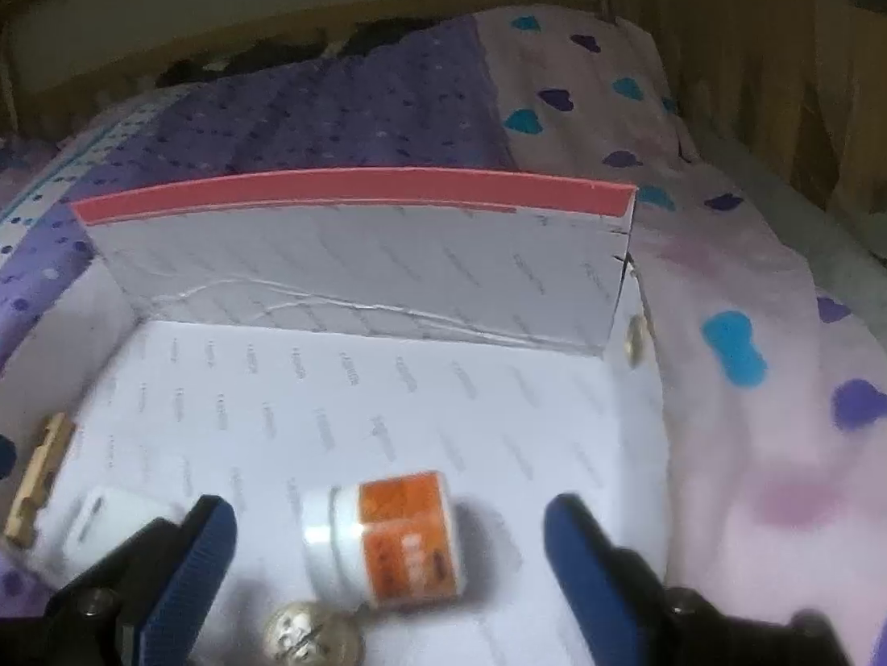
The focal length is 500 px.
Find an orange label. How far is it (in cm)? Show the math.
Pixel: (392, 540)
Opposite edges: (364, 547), (447, 533)
Apparent size = √((447 - 364)² + (547 - 533)²) = 84 px
Real size ≈ 2.2 cm
Distance from the camera = focal length × real size / apparent size = 500 × 2.2 / 84 = 13.1 cm
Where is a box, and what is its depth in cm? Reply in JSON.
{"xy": [352, 264], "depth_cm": 21.5}
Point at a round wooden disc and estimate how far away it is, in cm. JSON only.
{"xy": [314, 643], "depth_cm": 13.6}
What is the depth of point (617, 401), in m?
0.192
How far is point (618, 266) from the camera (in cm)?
17.3
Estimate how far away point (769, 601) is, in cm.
11.3
